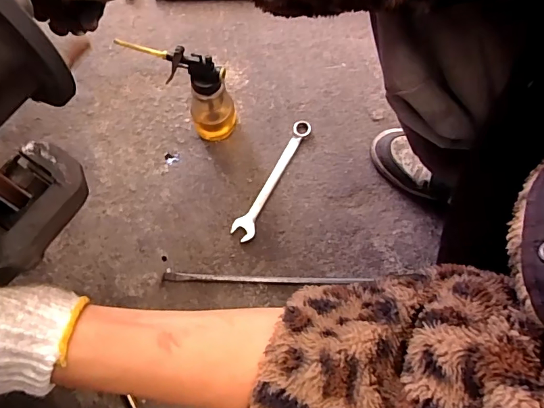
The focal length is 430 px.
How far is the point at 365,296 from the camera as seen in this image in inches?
11.41

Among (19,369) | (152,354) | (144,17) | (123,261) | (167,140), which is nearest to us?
(19,369)

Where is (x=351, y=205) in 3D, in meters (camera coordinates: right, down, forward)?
(0.121, 0.002, 0.671)

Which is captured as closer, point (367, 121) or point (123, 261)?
point (123, 261)

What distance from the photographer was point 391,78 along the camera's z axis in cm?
37.2

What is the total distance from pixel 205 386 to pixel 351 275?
1.382 ft

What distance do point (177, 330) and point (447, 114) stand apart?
0.293 m

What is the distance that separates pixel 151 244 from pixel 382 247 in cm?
34.4

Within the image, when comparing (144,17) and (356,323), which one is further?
(144,17)

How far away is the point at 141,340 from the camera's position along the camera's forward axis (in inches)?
9.50

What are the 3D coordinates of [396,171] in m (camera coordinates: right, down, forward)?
(0.186, -0.050, 0.655)

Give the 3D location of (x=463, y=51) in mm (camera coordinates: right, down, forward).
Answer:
(149, -119, 339)

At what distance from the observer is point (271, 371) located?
24.2cm

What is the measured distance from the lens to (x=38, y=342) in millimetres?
215

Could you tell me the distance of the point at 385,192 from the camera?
0.679m

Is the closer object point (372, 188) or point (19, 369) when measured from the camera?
point (19, 369)

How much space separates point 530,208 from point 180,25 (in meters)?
0.688

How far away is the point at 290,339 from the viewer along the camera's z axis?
0.829 feet

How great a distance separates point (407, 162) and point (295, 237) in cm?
19.9

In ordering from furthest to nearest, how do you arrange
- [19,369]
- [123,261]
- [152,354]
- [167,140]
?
[167,140] > [123,261] > [152,354] > [19,369]

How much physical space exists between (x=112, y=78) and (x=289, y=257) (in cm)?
42.9

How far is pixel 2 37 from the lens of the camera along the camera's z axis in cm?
30.5

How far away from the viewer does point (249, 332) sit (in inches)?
10.28
